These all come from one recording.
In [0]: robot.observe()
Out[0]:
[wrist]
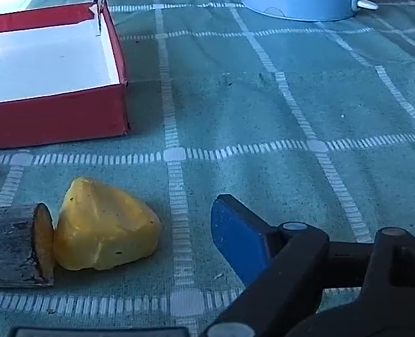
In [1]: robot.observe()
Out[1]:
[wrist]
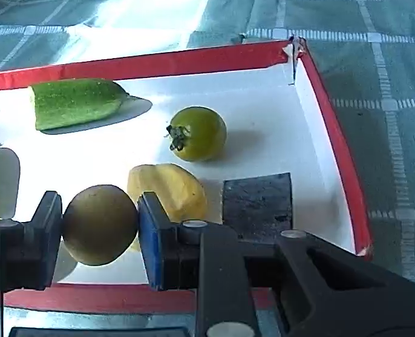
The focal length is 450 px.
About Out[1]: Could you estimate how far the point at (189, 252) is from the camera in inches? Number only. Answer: 3.9
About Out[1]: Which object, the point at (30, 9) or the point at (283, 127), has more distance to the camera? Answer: point at (30, 9)
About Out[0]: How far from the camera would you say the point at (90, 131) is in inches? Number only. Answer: 10.4
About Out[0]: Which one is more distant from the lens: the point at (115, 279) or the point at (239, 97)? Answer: point at (239, 97)
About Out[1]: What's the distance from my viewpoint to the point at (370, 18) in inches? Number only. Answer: 16.5
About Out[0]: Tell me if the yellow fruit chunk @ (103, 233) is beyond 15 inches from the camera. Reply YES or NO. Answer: NO
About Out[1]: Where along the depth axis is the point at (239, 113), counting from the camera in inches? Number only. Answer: 12.2
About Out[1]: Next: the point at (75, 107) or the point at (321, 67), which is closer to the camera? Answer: point at (75, 107)
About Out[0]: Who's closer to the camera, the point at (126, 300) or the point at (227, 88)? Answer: point at (126, 300)
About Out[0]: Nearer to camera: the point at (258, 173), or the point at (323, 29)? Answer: point at (258, 173)
